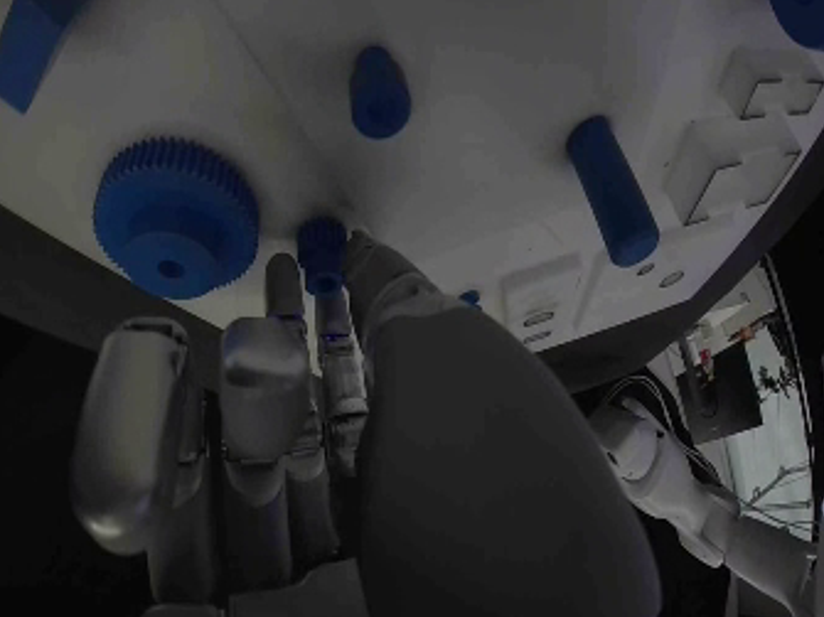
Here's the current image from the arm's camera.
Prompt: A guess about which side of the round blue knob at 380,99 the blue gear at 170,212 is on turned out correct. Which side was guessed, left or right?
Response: Left

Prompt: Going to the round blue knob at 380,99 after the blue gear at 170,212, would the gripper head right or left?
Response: Right

